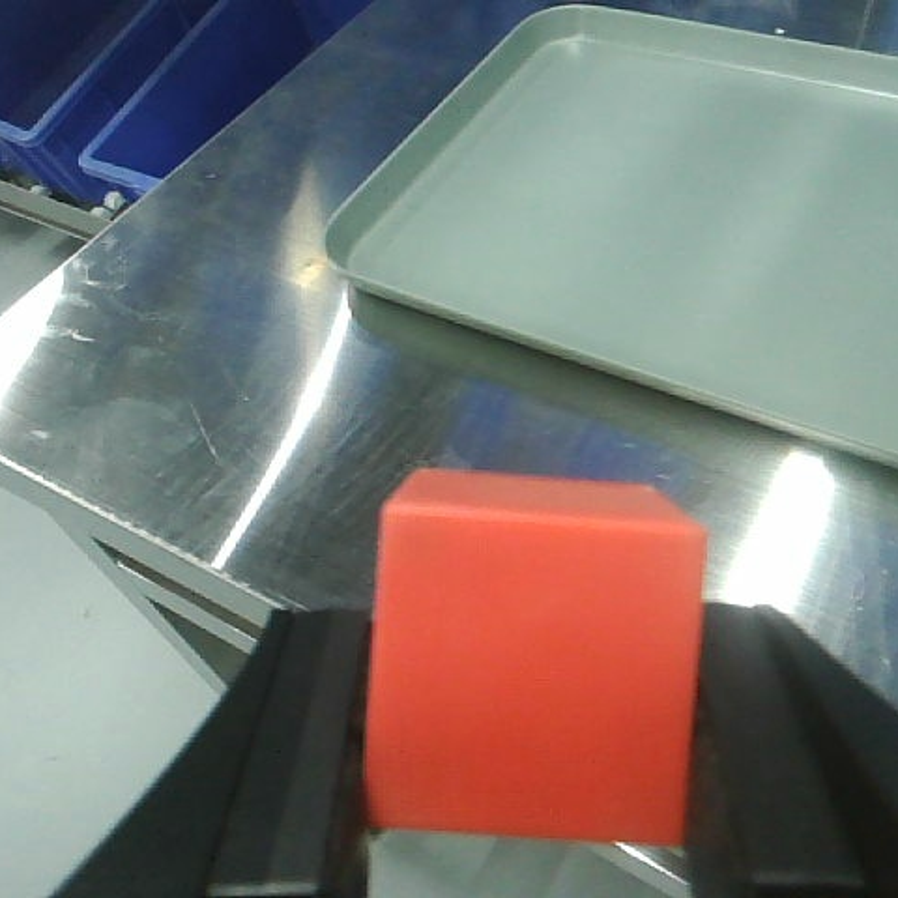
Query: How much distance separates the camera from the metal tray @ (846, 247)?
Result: 15.4 inches, roughly.
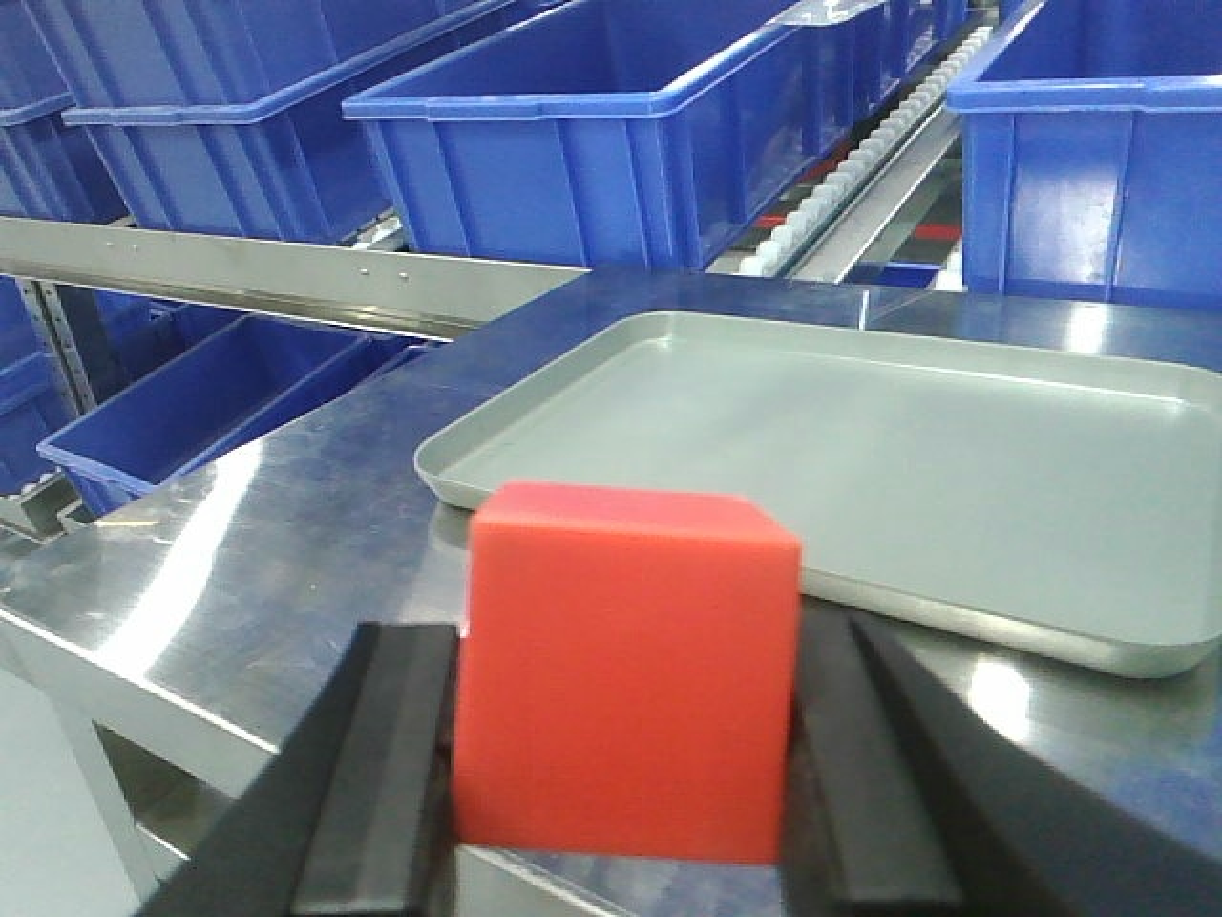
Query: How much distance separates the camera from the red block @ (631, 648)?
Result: 3.9 inches, roughly.
